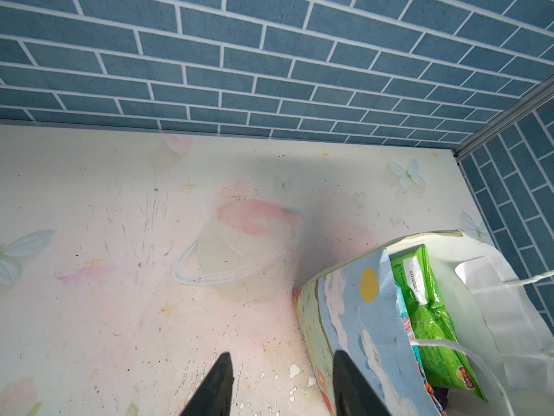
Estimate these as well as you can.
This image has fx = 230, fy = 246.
ok so point (340, 320) and point (55, 239), which one is further away from the camera in this shot
Options: point (55, 239) | point (340, 320)
-> point (55, 239)
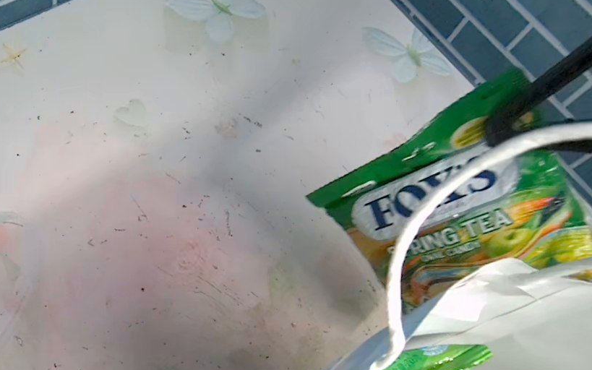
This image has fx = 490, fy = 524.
ok so point (466, 144) and point (231, 77), which one is further away from the camera in this shot
Options: point (231, 77) | point (466, 144)
-> point (231, 77)
